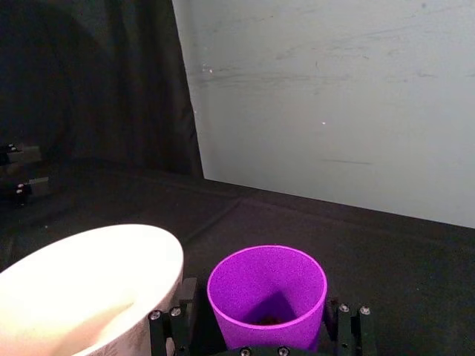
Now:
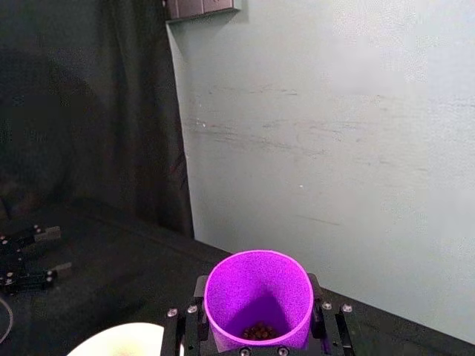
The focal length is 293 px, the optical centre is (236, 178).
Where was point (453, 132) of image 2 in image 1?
out of view
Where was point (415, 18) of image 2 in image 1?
out of view
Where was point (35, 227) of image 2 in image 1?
[10, 145]
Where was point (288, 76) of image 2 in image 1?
out of view
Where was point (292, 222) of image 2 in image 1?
[315, 168]
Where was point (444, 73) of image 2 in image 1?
out of view
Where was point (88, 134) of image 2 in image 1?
[86, 87]
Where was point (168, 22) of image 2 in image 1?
out of view
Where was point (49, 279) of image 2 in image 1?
[19, 191]
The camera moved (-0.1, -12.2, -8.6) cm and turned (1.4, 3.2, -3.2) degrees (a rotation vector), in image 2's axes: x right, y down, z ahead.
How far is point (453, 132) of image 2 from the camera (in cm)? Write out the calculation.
Same point in image 1: out of view, so can't triangulate
Depth by eye ~ 55.3 cm
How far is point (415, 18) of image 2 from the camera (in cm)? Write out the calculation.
Same point in image 1: out of view, so can't triangulate
Depth by eye ~ 53.0 cm
